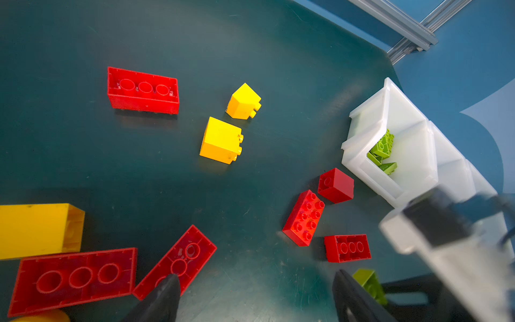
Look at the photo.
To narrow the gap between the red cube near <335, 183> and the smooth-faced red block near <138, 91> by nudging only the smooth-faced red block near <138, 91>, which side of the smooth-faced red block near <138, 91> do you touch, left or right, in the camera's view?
Left
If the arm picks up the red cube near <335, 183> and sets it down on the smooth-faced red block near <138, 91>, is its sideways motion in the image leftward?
Yes
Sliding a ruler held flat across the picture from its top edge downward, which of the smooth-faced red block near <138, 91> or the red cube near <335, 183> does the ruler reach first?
The smooth-faced red block
